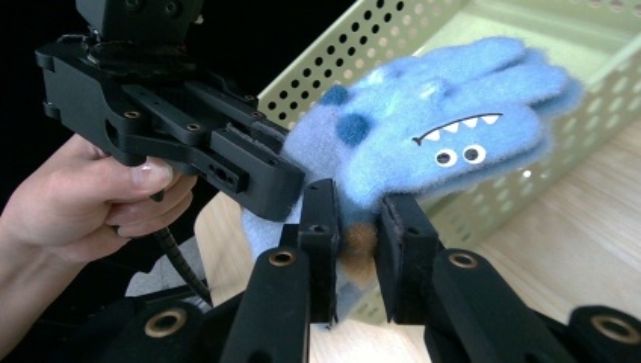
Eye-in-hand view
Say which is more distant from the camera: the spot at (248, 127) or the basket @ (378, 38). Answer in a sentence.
The basket @ (378, 38) is more distant.
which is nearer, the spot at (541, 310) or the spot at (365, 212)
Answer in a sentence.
That's the spot at (365, 212).
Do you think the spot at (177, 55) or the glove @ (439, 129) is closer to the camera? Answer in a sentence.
It's the glove @ (439, 129).
